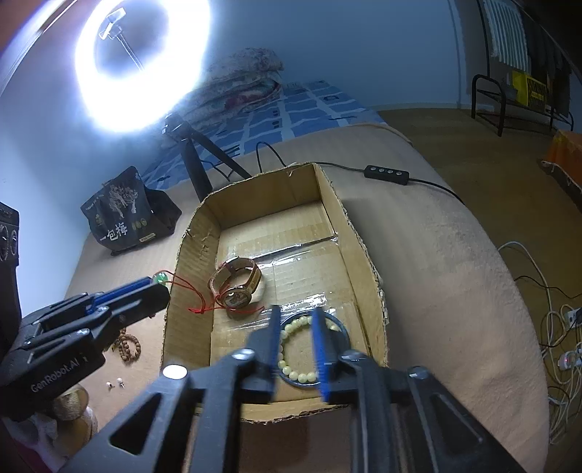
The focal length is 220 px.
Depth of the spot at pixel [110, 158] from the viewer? 66.6 centimetres
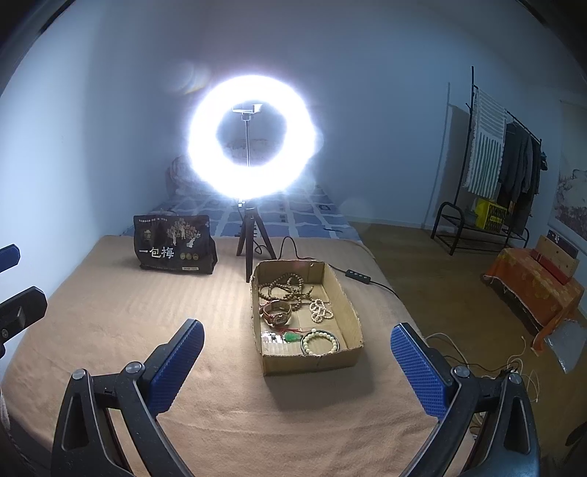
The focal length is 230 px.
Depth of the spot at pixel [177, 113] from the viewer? 107.9 centimetres
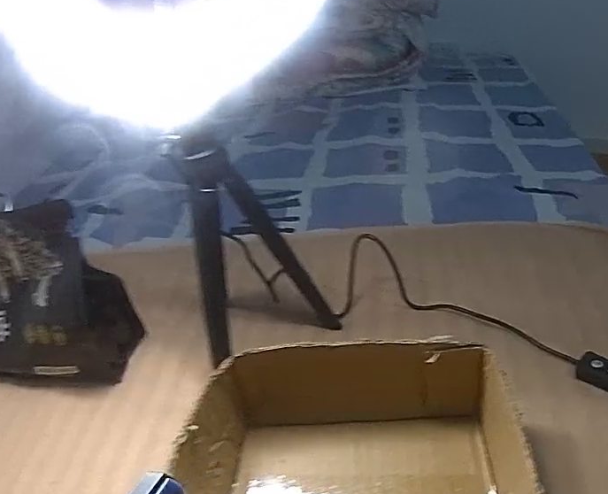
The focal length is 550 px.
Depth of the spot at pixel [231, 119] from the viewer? 104.1 centimetres
